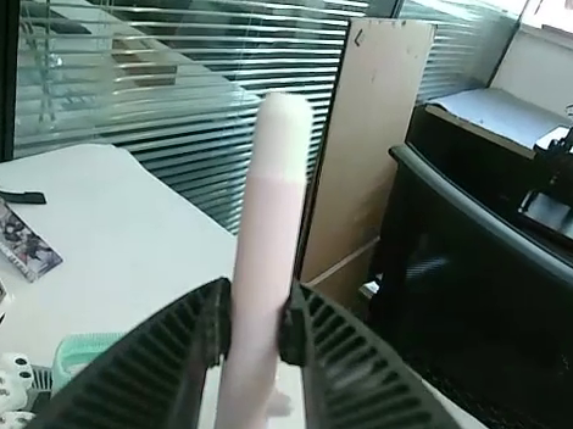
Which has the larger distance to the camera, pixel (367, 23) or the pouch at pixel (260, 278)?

Pixel (367, 23)

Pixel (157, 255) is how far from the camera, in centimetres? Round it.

67 cm

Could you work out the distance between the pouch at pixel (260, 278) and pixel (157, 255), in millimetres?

570 mm

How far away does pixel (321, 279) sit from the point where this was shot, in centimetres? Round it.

144 cm

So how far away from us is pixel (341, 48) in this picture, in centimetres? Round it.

120 cm

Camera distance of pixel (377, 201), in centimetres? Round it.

152 cm

